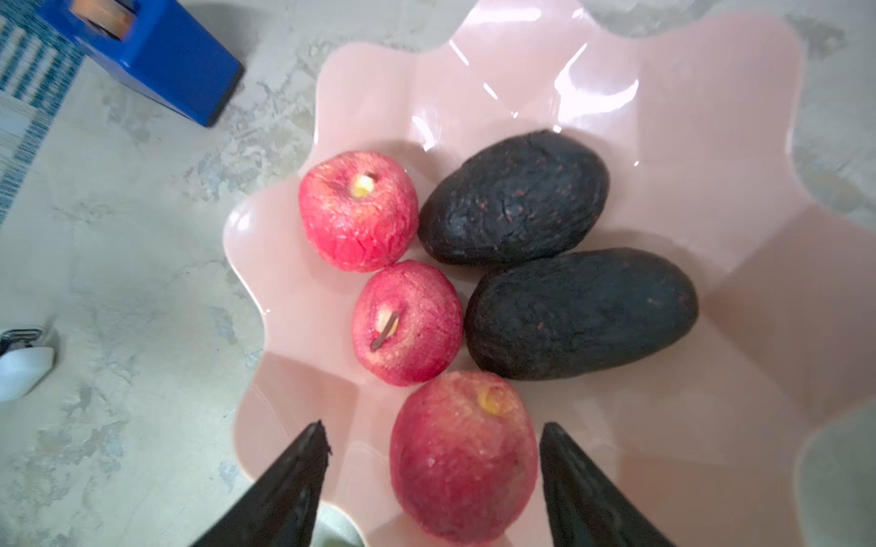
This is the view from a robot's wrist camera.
If the avocado at pixel (515, 208) stays put and the apple at pixel (357, 194) is nudged so they separate, which way is the apple at pixel (357, 194) nudged, left or right, as the camera sees it?

left

To tow the apple at pixel (357, 194) over to the avocado at pixel (515, 208), which way should the robot drag it, left or right?

right

For a person standing where the camera is and facing the same way, which hand, left or right, is nearer to the bowl at pixel (698, 424)?

right

